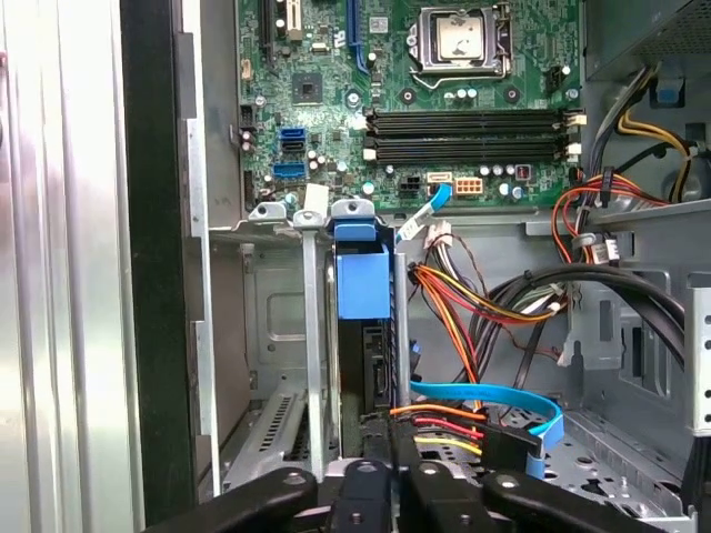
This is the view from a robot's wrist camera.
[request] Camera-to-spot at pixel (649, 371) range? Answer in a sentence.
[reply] It's 12.6 inches away.
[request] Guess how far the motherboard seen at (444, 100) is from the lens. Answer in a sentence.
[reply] I'd say 12.5 inches.
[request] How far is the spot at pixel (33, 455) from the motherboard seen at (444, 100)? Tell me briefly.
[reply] Straight line: 16.3 inches.
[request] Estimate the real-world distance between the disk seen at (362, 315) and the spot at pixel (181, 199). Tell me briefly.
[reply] Approximately 3.3 inches.
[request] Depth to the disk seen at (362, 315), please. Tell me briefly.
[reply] 7.1 inches from the camera.
